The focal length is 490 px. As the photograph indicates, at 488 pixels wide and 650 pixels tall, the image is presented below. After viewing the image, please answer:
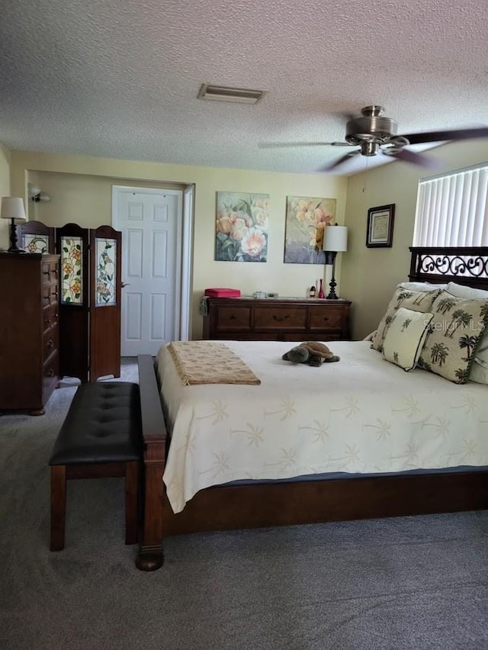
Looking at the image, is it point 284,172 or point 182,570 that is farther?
point 284,172

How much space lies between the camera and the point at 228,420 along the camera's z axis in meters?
2.17

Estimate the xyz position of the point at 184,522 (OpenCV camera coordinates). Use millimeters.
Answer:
(-270, 903, 2219)

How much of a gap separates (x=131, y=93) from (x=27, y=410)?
8.19 ft

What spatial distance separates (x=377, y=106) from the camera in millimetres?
3031

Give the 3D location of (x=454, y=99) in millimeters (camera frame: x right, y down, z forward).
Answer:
(1254, -1345, 2902)

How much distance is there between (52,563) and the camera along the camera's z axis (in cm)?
208

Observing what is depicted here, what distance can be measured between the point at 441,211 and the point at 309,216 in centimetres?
188

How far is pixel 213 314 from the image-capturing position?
16.5ft

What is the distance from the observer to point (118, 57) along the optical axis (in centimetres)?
246

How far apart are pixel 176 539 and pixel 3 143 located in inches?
160

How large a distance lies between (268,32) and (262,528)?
2292 millimetres

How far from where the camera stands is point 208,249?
18.0ft

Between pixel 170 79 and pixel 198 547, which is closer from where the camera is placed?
pixel 198 547

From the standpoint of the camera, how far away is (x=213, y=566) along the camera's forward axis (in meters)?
2.11

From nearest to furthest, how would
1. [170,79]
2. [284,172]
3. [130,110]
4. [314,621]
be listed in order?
1. [314,621]
2. [170,79]
3. [130,110]
4. [284,172]

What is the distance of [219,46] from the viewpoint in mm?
2281

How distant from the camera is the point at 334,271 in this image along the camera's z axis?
5785 mm

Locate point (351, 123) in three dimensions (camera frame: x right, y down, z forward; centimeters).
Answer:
(65, -122, 293)

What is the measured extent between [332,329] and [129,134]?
2.84 metres

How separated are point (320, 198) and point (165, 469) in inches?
170

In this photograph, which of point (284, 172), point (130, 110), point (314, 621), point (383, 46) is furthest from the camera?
point (284, 172)
